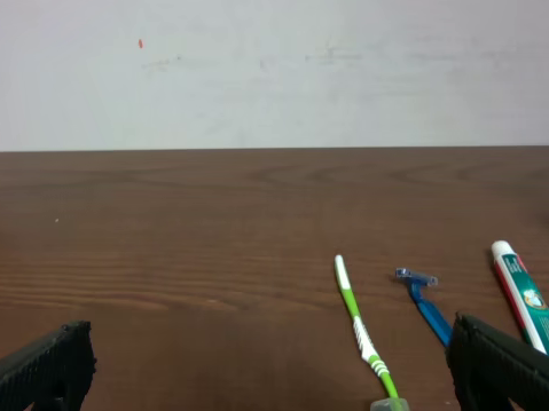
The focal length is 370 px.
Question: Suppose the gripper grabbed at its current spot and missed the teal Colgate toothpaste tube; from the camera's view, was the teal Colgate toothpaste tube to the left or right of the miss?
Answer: right

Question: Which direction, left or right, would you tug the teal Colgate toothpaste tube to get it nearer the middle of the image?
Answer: left

